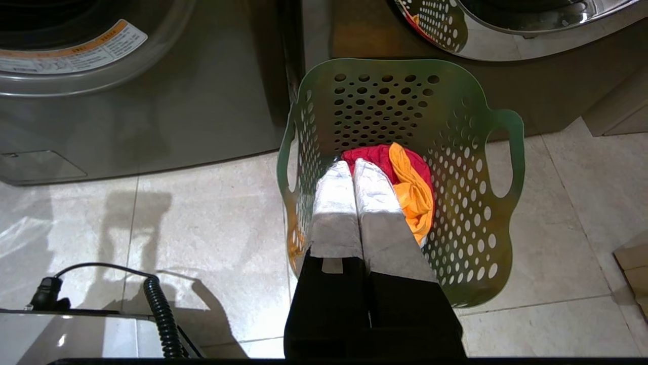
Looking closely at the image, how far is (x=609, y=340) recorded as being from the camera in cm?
65.0

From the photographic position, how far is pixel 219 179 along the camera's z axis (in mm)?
799

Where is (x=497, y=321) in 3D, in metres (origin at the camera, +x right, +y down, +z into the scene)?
(0.354, 0.282, 0.665)

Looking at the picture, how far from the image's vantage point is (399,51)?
1.692ft

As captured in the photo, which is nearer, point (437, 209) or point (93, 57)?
point (93, 57)

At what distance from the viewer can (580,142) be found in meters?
0.848

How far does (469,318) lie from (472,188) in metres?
0.315

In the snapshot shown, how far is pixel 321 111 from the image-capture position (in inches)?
24.02

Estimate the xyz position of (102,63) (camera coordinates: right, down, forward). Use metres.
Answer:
(-0.356, -0.191, 0.518)

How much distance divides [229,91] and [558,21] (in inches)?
21.37

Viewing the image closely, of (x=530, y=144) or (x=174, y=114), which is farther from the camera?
(x=530, y=144)

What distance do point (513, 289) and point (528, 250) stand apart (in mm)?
100

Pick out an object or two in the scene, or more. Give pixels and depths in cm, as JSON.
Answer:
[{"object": "green perforated plastic laundry basket", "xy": [476, 168], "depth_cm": 50.8}]

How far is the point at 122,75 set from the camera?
0.521m

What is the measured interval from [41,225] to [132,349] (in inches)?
21.40

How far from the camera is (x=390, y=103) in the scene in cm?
61.7

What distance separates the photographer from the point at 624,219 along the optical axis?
75.9 cm

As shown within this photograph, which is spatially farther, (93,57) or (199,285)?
(199,285)
